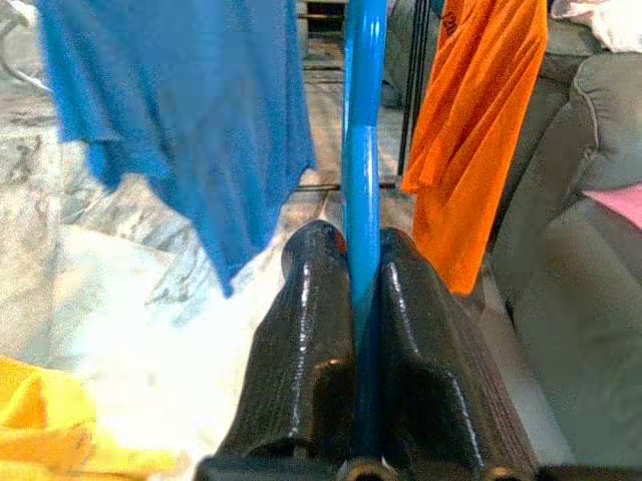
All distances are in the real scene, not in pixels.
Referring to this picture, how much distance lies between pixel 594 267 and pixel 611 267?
0.027 metres

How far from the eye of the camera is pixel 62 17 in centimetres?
37.2

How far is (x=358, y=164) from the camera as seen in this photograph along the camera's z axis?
86 mm

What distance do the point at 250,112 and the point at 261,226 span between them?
21.8 centimetres

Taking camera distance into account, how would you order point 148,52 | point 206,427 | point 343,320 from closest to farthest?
point 343,320 < point 148,52 < point 206,427

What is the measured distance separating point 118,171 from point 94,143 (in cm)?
5.1

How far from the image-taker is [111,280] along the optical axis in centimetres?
96.3

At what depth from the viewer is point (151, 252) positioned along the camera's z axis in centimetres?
102.5

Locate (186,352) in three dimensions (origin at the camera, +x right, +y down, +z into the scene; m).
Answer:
(-0.285, 0.247, 0.858)

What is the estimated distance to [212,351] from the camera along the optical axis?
33.96 inches

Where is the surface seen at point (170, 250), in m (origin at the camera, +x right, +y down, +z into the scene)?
(-0.384, 0.037, 1.034)

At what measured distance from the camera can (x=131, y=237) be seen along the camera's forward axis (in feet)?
3.443

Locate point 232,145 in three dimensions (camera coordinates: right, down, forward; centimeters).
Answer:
(-13.2, -13.5, 60.6)

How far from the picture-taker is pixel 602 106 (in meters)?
0.630

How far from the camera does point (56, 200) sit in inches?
43.90

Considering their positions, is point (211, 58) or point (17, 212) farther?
point (17, 212)

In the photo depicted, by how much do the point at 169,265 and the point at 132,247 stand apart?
11.6 cm

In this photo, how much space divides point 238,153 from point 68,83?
257 mm

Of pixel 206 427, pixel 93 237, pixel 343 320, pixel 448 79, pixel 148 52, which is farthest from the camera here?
pixel 93 237

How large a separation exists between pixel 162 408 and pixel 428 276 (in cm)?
84.8

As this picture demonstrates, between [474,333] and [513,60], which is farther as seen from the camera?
[513,60]

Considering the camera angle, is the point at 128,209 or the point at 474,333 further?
the point at 128,209

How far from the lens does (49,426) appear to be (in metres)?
0.237
